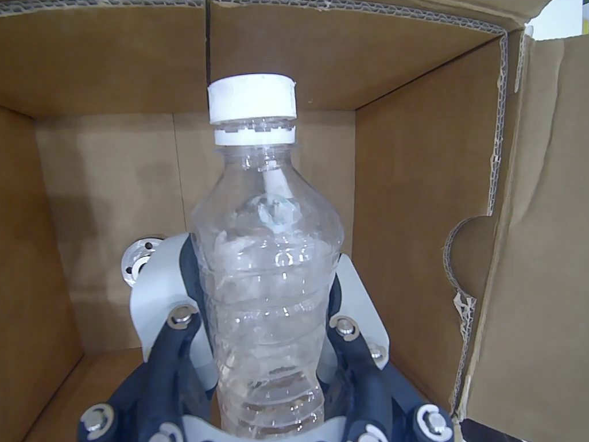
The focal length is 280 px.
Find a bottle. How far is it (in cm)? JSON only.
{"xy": [267, 236], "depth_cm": 9.4}
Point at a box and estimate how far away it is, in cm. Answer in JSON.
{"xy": [476, 160], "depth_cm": 16.0}
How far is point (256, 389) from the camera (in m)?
0.12
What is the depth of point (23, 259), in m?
0.20
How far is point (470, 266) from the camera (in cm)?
17.3
